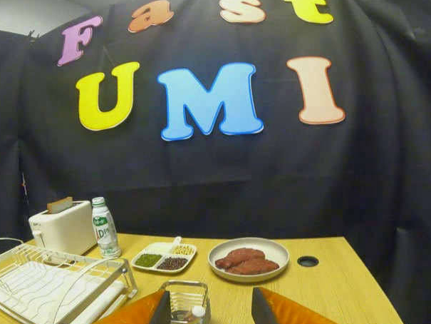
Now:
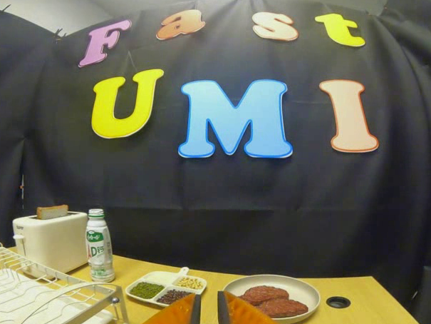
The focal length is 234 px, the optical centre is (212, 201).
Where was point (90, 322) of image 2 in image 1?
[107, 292]
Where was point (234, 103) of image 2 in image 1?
[207, 88]
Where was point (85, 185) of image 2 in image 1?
[82, 175]
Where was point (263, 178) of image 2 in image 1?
[240, 152]
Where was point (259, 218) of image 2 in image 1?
[239, 189]
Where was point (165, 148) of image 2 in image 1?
[149, 134]
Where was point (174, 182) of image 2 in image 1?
[161, 163]
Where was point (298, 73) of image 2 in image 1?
[266, 54]
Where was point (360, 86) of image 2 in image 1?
[326, 62]
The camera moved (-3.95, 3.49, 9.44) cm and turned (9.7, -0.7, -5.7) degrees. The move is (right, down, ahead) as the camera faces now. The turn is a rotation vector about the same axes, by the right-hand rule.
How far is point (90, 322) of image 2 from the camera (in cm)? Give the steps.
Same point in image 1: (107, 292)
Lens distortion: too large to triangulate
Depth by eye: about 28.3 cm
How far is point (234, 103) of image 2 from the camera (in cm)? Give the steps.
Same point in image 1: (207, 88)
Lens distortion: too large to triangulate
Depth by eye: about 64.3 cm
